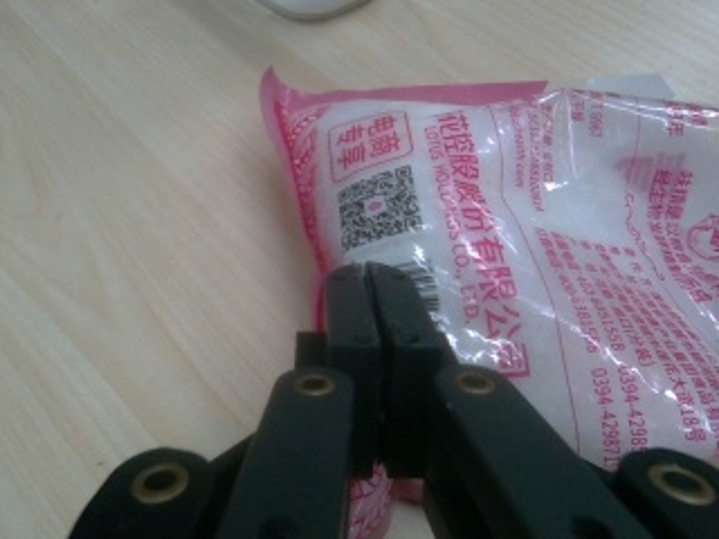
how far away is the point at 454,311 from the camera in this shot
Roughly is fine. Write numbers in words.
ten centimetres
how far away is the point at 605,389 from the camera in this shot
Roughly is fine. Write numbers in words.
ten centimetres
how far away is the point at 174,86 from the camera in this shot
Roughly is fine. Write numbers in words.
twenty centimetres
